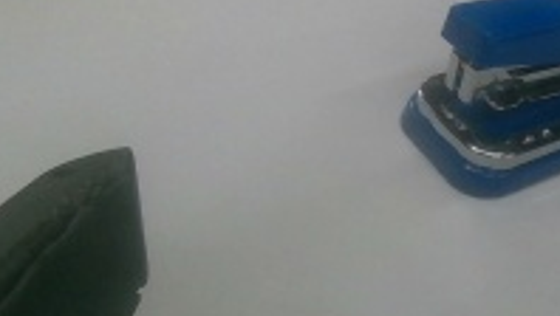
Quick one: how much further out is the spot at (267, 9) than the spot at (43, 244)? Use meters.
Answer: 0.240
The stapler near (555, 83) is how far from the camera? Use meters.
Answer: 0.219
The spot at (335, 198): more than 0.39 m from the lens or not? Yes or no?
Answer: no
How far is the spot at (80, 207) from where the picture was taken? Use meters.
Answer: 0.078
What distance separates the spot at (267, 9) from the stapler near (555, 83)? Use meters.
Answer: 0.151
Roughly how far is the spot at (414, 249) from the spot at (43, 244) in the actual scene? Use meters.
Answer: 0.146
For this image, is the camera closer to the spot at (199, 131) or not, when compared with the spot at (468, 289)? Yes or no?
Answer: no
What's the camera's distance to the spot at (414, 249)? Use meters.
Answer: 0.198
